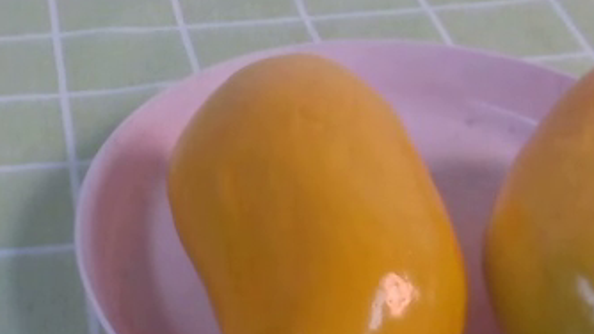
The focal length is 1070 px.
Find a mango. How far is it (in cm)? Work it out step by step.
Pixel: (312, 219)
Opposite edges: (205, 290), (437, 190)
Size in the image = sqrt((437 - 205)**2 + (290 - 190)**2) = 253 px
Real size ~ 6.1 cm
Depth = focal length * real size / size in the image = 1070 * 6.1 / 253 = 25.8 cm
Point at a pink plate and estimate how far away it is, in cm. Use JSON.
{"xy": [468, 105], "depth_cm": 35.7}
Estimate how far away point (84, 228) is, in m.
0.292
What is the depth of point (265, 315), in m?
0.234
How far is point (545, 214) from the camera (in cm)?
24.8
